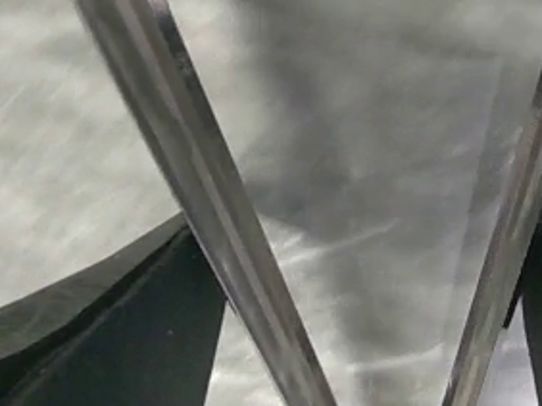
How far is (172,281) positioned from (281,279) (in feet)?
0.196

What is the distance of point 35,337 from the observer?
0.087m

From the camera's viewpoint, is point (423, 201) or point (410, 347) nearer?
point (423, 201)

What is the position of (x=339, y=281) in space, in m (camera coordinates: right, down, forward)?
(0.016, 0.018, 0.174)

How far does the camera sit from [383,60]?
12.9 centimetres

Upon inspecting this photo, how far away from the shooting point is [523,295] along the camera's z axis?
0.137m

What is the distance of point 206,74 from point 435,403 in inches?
4.48

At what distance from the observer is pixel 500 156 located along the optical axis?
0.455 ft

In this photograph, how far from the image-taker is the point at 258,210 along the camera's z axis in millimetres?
162

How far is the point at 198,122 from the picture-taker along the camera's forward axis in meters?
0.147

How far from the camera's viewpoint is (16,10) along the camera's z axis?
137mm

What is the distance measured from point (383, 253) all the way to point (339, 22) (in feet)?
0.191

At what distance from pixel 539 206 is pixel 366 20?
0.047 m

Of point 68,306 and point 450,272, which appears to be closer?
point 68,306

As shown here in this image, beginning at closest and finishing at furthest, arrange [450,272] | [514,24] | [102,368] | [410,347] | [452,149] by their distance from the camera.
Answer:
[102,368] < [514,24] < [452,149] < [450,272] < [410,347]

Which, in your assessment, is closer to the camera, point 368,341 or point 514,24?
point 514,24

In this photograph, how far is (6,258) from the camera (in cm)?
19.0

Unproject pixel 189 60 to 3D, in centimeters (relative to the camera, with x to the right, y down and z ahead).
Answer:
(-1.4, -2.5, 13.8)

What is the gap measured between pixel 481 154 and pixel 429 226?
2.2 centimetres

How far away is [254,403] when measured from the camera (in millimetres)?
219

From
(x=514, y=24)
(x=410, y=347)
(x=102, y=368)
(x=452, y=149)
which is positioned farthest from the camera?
(x=410, y=347)

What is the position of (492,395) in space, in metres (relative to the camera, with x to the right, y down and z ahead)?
(0.058, 0.050, 0.196)

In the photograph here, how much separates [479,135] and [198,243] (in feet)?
0.176
